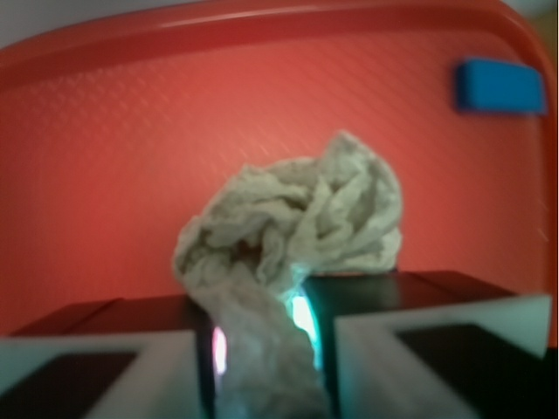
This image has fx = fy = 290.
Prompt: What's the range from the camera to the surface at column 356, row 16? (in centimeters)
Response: 14.6 cm.

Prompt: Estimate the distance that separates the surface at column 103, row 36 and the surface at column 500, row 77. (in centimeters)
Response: 21.6 cm.

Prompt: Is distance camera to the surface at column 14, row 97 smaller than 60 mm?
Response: No.

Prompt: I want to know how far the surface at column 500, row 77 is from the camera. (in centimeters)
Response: 15.1 cm.

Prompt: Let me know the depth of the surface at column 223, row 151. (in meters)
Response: 0.154 m.

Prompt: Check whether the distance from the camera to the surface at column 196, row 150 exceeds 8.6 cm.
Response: Yes.

